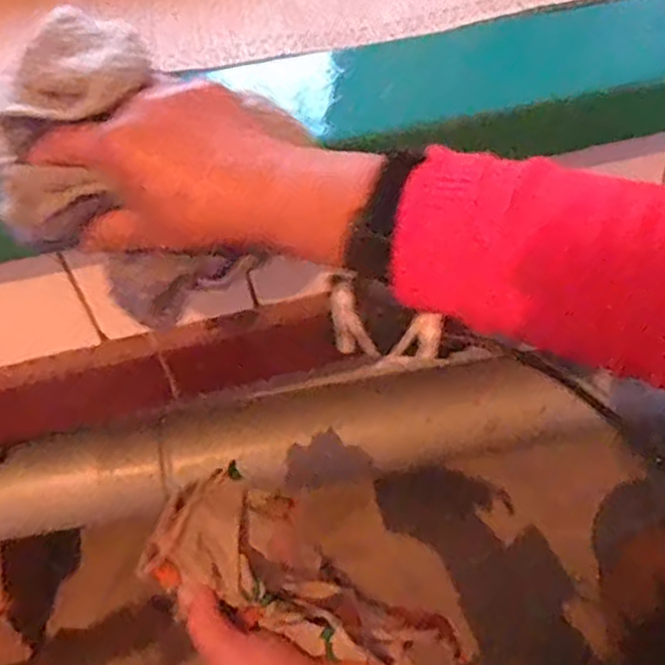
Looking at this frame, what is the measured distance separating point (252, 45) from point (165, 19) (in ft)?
0.305

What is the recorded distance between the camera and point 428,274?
1.025 feet

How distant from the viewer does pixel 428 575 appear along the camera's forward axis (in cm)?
95.2

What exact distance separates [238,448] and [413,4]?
1.437 feet

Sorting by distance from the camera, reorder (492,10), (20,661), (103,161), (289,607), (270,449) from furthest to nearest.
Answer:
(20,661) → (270,449) → (492,10) → (289,607) → (103,161)

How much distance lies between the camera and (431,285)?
31.5 centimetres

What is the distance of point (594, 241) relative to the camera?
0.290m

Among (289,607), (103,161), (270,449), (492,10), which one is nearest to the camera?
(103,161)

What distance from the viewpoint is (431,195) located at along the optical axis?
1.010 ft

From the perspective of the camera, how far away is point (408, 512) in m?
0.983

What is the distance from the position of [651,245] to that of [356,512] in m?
0.750

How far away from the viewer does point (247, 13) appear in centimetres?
55.2

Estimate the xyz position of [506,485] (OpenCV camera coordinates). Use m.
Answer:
(0.240, 0.209, 0.981)

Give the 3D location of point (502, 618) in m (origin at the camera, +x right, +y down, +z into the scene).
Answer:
(0.216, 0.359, 0.912)

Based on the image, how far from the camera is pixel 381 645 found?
396mm

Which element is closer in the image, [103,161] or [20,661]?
[103,161]

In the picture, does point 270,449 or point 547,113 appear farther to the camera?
point 270,449

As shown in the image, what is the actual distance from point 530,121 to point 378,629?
306mm

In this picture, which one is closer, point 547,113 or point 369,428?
point 547,113

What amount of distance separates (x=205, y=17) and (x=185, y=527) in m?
0.380

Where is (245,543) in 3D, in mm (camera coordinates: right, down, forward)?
(-49, 121, 433)

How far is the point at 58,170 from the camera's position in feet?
1.240

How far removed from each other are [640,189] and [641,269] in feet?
0.120
